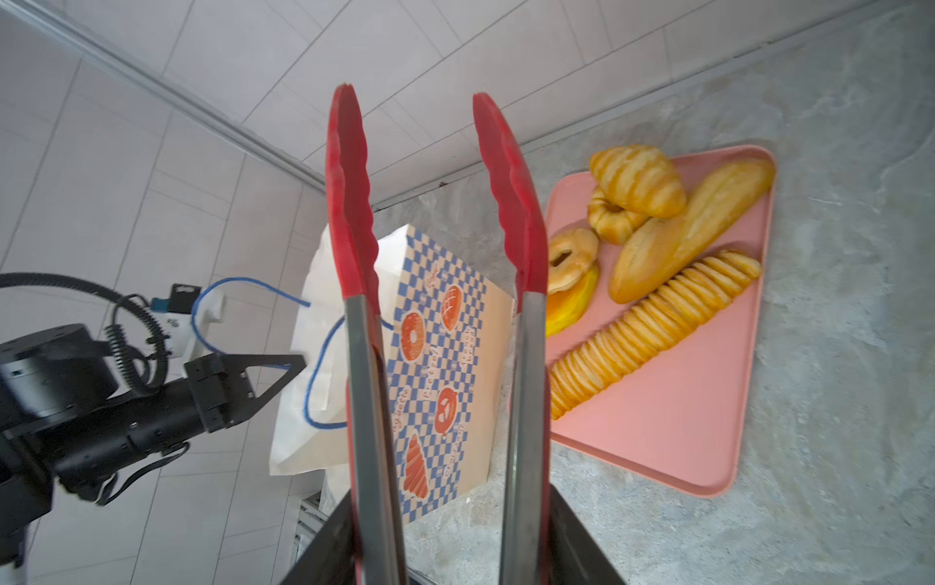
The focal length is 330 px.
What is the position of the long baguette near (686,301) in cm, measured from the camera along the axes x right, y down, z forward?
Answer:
(26.5, -1.0, 37.1)
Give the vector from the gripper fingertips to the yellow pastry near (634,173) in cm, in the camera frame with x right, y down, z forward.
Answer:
(21.0, -19.8, 28.3)
